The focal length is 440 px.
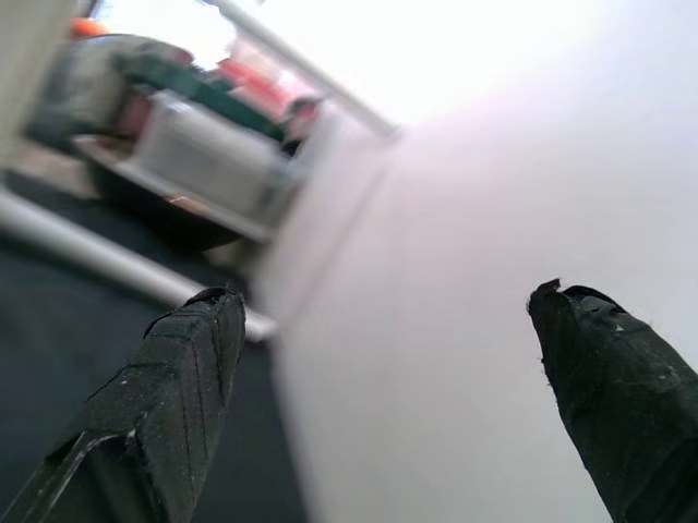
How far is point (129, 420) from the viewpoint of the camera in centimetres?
5.9

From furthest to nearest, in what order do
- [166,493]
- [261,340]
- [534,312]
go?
[261,340]
[534,312]
[166,493]

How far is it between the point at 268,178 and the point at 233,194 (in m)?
0.07

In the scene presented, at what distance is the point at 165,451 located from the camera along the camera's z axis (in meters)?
0.07

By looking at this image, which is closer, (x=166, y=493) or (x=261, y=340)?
(x=166, y=493)

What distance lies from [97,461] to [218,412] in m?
0.03

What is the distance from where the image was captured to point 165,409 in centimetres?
6.4

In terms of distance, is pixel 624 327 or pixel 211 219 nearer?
pixel 624 327

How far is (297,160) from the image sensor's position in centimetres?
82.8

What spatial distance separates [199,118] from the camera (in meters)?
0.78

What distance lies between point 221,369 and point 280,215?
758mm

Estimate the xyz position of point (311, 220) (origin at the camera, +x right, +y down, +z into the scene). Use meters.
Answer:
(-0.065, -0.059, 0.725)

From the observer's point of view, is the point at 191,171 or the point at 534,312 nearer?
the point at 534,312

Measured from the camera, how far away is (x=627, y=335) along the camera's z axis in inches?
3.04

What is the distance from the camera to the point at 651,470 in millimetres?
67

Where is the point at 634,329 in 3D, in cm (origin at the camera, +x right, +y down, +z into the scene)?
(5.0, 1.3, 7.9)

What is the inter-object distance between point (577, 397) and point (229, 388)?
7.0 centimetres

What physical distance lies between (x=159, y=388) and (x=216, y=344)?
2.2 centimetres

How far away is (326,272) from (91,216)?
45.2 cm

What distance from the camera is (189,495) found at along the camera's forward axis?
73 millimetres

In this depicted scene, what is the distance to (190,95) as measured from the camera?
806mm

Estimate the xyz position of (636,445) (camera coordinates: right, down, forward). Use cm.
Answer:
(4.5, 2.9, 6.9)

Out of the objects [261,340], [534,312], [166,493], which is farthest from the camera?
[261,340]
